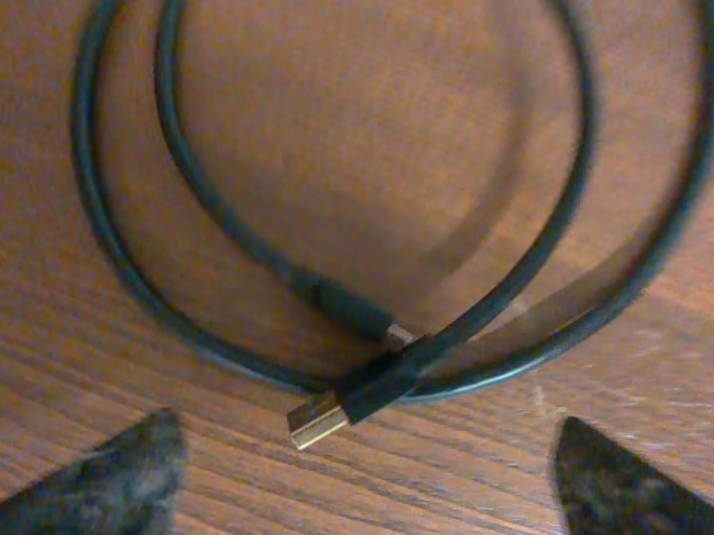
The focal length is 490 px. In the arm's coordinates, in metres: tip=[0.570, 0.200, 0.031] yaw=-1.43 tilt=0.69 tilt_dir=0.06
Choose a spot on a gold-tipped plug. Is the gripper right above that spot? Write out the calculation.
Gold-tipped plug: pixel (316, 421)
Going straight down, the gripper lands at: (368, 427)
Offset right in the image ≈ -0.013 m
Offset up in the image ≈ 0.002 m
Image right, in the arm's axes = (cos(yaw), sin(yaw)) = (cos(-1.43), sin(-1.43)) = (0.140, -0.990)
Image up, in the arm's axes = (-sin(yaw), cos(yaw)) = (0.990, 0.140)
Move = offset right × image right + offset up × image up = -0.013 × (0.140, -0.990) + 0.002 × (0.990, 0.140) = (0.000, 0.013) m
Target = tip + move = (0.570, 0.200) + (0.000, 0.013) = (0.570, 0.213) m
Distance to move = √(0.000² + 0.013²) = 0.013 m
Lined up (within 0.02 m)? 0.013 < 0.02, so yes
